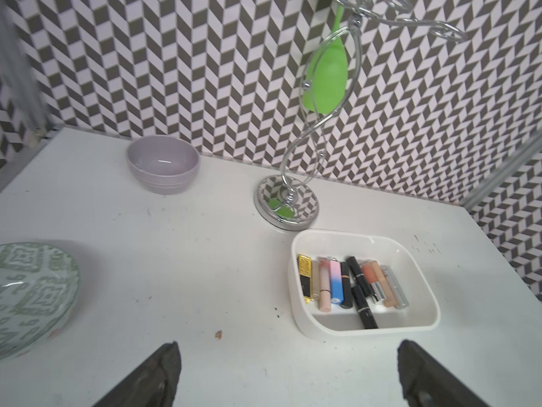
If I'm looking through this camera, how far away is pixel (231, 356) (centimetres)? That's 29.6 cm.
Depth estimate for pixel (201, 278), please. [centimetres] 36.0 cm from the camera.
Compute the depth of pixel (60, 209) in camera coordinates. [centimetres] The camera is 38.3 cm from pixel (60, 209).
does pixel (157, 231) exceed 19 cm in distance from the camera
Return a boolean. True
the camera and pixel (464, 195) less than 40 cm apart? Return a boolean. False
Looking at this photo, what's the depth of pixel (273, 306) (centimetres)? 35.7 cm or so.
